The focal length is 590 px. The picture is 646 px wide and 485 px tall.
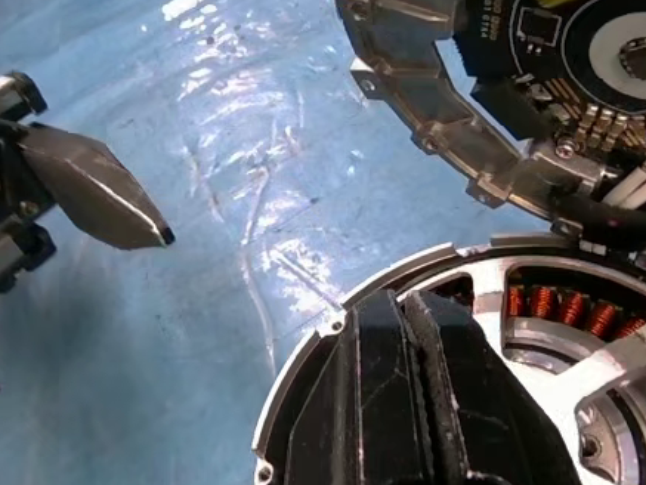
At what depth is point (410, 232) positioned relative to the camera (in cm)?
19.2

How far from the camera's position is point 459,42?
10.0 cm

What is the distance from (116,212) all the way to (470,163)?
0.081m

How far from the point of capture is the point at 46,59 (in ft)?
1.376

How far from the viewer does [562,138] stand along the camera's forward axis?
0.106m

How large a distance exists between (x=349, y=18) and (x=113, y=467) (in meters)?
0.143

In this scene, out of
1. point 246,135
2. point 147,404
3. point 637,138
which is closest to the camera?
point 637,138

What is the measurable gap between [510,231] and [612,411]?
0.250 ft

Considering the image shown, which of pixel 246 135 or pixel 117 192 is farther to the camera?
pixel 246 135

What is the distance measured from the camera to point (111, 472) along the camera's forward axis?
0.554 ft

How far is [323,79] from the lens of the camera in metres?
0.274

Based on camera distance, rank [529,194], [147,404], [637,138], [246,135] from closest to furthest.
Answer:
1. [637,138]
2. [529,194]
3. [147,404]
4. [246,135]

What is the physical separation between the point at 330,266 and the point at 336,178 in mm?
45

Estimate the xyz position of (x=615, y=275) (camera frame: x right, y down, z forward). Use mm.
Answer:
(59, 7, 115)

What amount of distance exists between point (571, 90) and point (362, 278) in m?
0.099

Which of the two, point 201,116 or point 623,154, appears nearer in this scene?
point 623,154

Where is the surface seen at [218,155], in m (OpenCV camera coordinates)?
(-0.046, -0.038, 0.259)

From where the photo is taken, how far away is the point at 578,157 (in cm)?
10.8

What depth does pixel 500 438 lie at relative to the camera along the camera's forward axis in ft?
0.202

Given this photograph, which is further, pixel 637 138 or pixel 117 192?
pixel 117 192

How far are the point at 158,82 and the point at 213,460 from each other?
0.237 m

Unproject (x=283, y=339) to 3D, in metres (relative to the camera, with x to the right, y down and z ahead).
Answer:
(-0.012, 0.030, 0.180)

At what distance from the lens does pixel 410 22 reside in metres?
0.091
